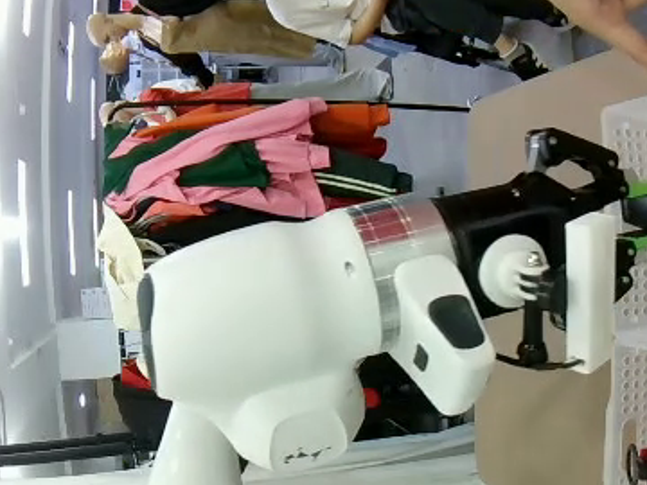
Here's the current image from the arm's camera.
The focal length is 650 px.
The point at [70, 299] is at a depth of 205.8 inches.
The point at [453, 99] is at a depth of 113.3 inches.
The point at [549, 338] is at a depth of 31.2 inches.
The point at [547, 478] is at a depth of 30.9 inches.
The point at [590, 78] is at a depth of 26.9 inches.
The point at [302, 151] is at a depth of 72.4 inches.
